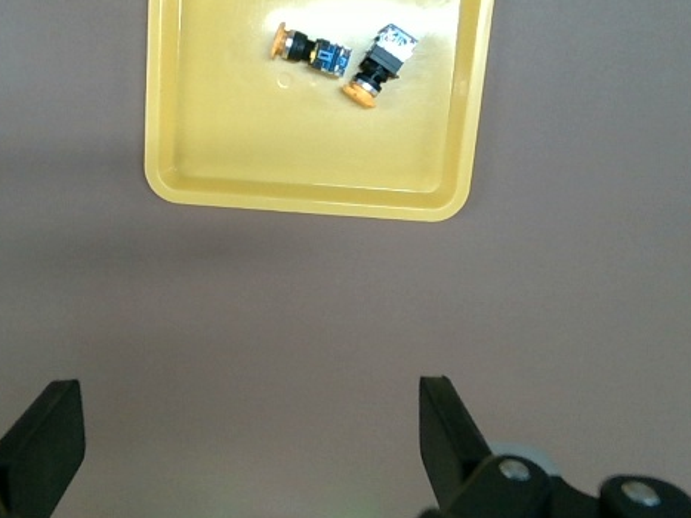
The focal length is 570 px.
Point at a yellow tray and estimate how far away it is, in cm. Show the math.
Location: (181, 88)
Endpoints: (146, 65), (483, 90)
Apparent span = √((483 − 146)² + (90 − 65)²) = 338 px
Real span ≈ 33.3 cm
Depth = focal length × real span / apparent span = 570 × 33.3 / 338 = 56.2 cm
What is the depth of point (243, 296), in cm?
63.4
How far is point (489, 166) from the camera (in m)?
0.601
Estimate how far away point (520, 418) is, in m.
0.652
